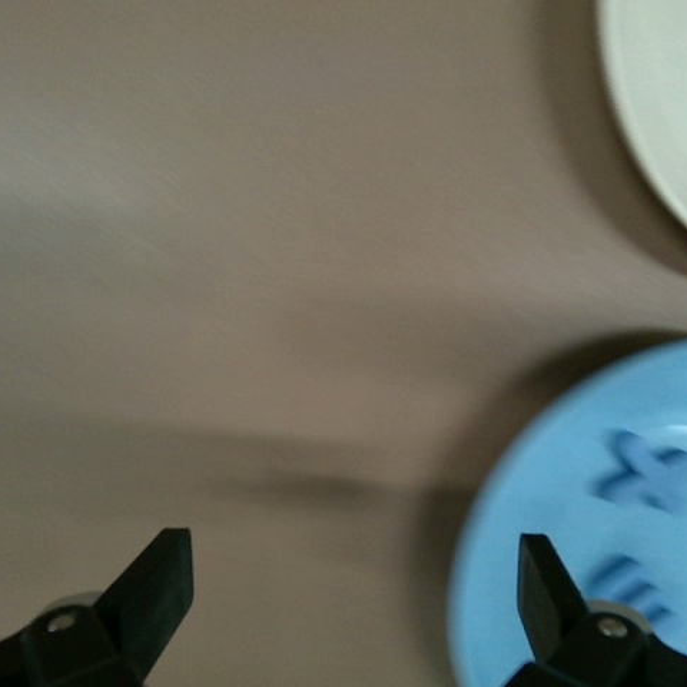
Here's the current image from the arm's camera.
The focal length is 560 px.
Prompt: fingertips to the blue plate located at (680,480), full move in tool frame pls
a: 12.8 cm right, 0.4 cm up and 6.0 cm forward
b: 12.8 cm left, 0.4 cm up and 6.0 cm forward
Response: a: 12.8 cm right, 0.4 cm up and 6.0 cm forward

